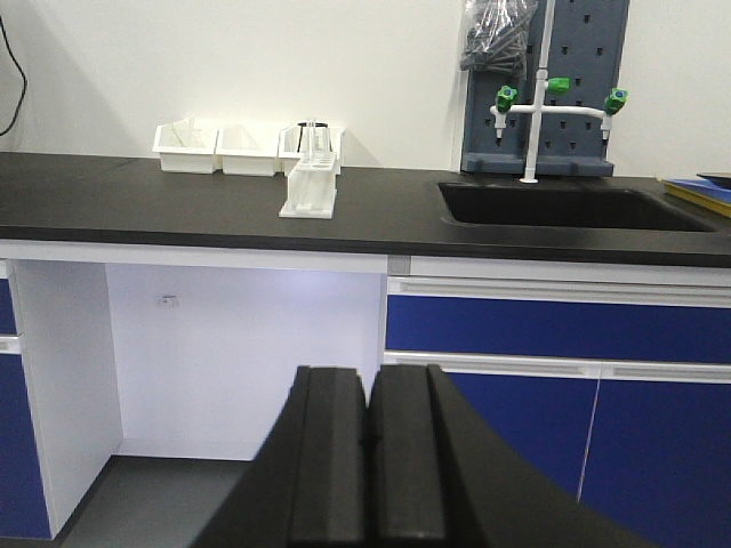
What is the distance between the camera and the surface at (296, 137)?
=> Approximately 1.59 meters
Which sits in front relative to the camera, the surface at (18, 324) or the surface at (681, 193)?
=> The surface at (18, 324)
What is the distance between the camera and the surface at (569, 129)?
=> Approximately 1.59 meters
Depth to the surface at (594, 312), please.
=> Approximately 1.00 meters
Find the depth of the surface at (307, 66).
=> Approximately 1.58 meters
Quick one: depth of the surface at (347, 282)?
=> Approximately 1.33 meters
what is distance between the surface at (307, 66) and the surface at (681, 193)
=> Approximately 1.02 meters
